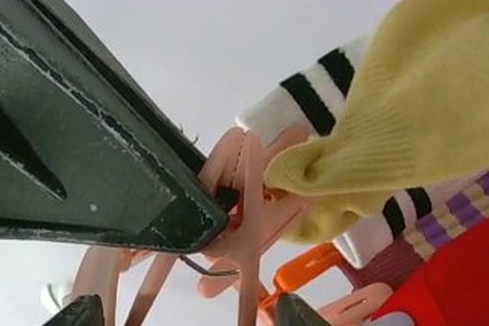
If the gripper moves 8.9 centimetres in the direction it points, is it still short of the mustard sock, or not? No.
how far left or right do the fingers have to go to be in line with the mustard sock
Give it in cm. 8.4 centimetres right.
